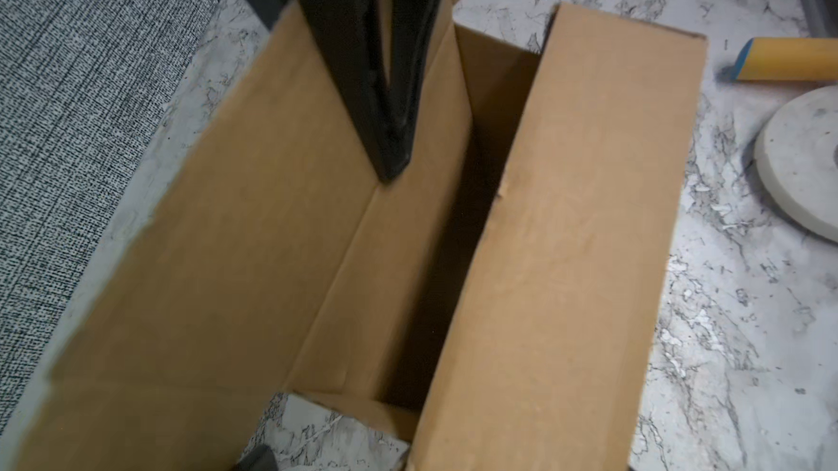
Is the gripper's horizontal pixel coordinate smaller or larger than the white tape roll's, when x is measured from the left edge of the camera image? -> smaller
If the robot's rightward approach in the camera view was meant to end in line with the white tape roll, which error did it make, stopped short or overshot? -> stopped short
